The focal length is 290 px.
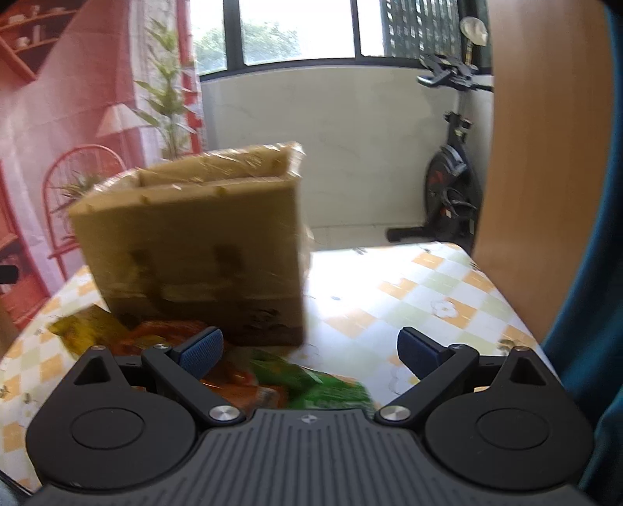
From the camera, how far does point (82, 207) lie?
0.264 meters

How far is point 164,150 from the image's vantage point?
1.146m

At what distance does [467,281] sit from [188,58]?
149.4cm

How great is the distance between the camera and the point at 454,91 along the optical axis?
4.341ft

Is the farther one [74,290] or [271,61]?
[271,61]

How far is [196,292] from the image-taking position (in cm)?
31.4

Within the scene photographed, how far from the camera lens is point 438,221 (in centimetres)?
140.5

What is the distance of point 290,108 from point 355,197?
64.6 cm

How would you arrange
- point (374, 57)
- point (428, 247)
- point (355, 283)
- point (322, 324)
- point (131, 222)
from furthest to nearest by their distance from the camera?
point (374, 57) > point (428, 247) > point (355, 283) > point (322, 324) > point (131, 222)

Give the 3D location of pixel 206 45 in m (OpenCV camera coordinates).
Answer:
(-0.644, -1.319, 1.354)

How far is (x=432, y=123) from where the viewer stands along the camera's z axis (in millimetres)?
1440

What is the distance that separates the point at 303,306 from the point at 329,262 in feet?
0.715

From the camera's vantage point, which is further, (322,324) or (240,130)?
(240,130)

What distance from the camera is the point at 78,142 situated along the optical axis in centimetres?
77.0

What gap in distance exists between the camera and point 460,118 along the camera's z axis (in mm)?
1076

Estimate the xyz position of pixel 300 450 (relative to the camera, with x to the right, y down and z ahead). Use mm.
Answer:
(-2, 35, 45)

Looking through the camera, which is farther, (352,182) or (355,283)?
(352,182)

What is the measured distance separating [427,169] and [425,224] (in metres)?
0.307

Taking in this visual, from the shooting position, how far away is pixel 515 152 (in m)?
0.368

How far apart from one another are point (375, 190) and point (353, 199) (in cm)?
14.7

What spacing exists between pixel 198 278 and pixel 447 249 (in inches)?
18.75

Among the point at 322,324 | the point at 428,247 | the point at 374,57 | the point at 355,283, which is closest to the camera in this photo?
the point at 322,324

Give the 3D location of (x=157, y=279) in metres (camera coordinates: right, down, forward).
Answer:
(-0.180, 0.024, 0.308)
